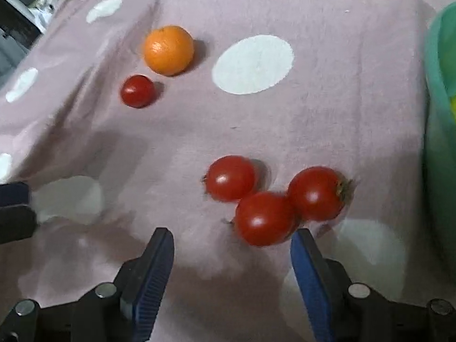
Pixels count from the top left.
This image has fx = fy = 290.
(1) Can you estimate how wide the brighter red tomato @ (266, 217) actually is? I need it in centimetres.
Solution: Maybe 3.0 centimetres.
